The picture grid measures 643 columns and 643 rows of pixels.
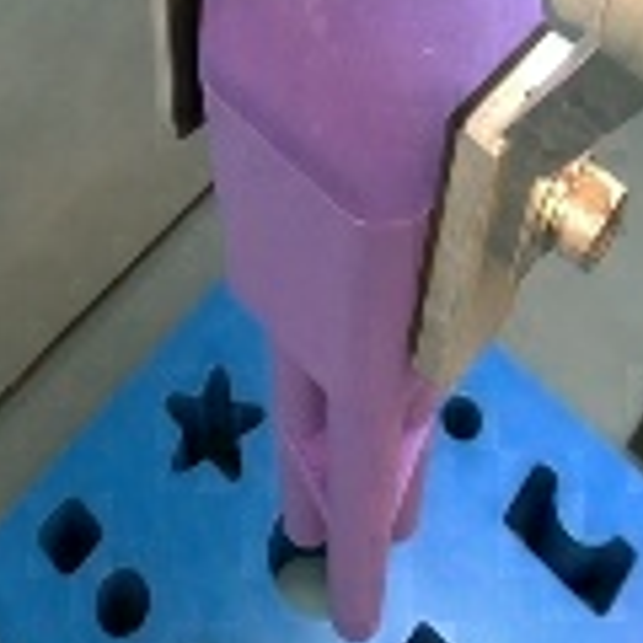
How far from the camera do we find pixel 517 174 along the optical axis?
0.124 meters

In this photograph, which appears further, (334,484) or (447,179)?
(334,484)

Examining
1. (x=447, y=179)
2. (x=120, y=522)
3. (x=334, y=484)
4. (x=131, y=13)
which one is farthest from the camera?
(x=131, y=13)

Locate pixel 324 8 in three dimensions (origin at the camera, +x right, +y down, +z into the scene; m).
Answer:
(0.000, -0.040, 0.145)

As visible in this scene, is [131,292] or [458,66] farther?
[131,292]

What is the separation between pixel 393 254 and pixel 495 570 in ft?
0.791

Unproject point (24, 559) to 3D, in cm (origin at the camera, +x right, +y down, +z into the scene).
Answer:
(-12.4, 7.5, 34.0)

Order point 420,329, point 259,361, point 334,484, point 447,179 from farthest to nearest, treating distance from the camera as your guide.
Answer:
point 259,361 → point 334,484 → point 420,329 → point 447,179

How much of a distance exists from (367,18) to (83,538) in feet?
0.913

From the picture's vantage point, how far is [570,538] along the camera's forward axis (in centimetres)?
36.6

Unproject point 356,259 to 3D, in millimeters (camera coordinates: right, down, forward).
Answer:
(6, -8, 140)

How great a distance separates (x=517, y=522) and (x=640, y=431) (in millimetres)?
85

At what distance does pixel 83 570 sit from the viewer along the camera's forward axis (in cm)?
34.0

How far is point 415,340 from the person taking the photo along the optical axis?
0.511 ft

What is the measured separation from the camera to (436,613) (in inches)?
13.54

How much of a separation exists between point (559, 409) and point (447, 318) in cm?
26.6

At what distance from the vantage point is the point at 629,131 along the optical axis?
54.7cm

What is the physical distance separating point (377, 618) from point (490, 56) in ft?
0.502

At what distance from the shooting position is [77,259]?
0.443 m

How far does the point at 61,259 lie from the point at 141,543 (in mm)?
143

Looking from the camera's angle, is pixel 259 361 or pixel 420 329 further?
pixel 259 361

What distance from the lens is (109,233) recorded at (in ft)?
1.495

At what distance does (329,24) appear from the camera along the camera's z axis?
0.472 ft
